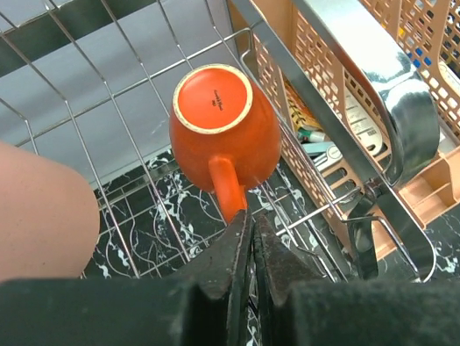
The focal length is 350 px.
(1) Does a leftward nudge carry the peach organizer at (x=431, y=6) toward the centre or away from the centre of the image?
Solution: Toward the centre
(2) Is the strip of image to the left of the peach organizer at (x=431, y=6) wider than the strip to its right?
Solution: Yes
